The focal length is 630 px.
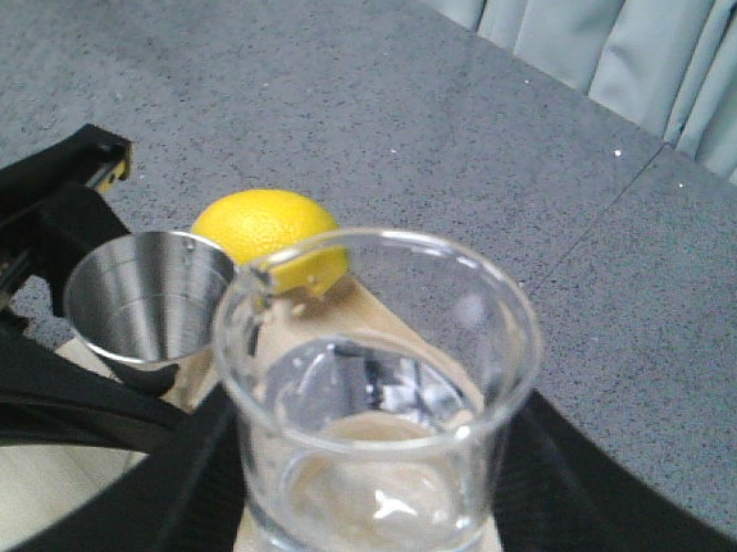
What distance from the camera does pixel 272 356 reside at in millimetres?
119

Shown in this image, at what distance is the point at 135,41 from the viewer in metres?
0.520

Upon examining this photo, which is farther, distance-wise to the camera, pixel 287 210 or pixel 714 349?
pixel 714 349

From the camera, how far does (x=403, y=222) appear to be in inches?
17.54

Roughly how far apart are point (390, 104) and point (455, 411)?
1.406 feet

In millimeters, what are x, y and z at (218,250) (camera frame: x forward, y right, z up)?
(184, -44, 8)

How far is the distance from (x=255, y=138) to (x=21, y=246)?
288mm

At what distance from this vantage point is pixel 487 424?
9.2cm

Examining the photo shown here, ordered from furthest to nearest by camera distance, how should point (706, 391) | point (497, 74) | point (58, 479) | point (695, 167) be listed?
point (497, 74) → point (695, 167) → point (706, 391) → point (58, 479)

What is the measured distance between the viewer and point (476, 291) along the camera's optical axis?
10.4cm

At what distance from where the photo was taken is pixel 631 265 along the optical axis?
0.452 meters

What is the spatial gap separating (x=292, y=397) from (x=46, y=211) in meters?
0.109

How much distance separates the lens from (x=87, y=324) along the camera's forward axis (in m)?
0.168

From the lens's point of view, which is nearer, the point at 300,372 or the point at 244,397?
the point at 244,397

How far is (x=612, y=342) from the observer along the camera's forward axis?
40.9 centimetres

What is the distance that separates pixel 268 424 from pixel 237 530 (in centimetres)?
2.4

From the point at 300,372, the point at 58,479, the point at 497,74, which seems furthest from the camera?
the point at 497,74

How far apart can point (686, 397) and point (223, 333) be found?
0.372 meters

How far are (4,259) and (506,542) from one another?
17.2 centimetres

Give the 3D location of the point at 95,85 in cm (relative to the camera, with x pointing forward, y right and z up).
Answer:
(48.2, -20.9, 14.6)

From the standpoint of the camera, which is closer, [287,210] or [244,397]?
[244,397]

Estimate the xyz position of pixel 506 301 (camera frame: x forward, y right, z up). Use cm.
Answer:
(22.0, 4.9, -0.9)

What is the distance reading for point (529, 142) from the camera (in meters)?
0.517
